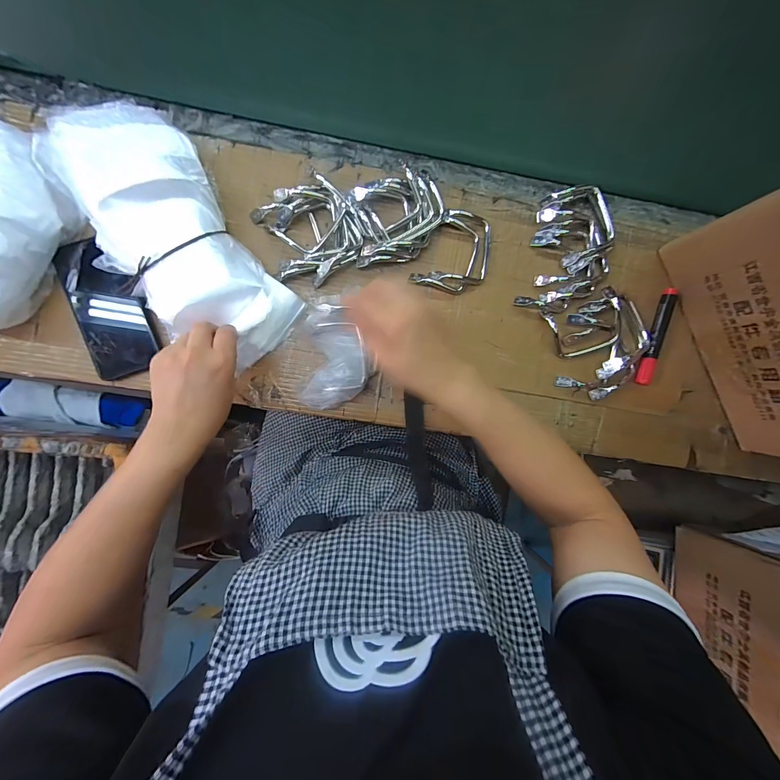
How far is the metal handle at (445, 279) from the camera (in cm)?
44.1
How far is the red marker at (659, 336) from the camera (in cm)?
46.0
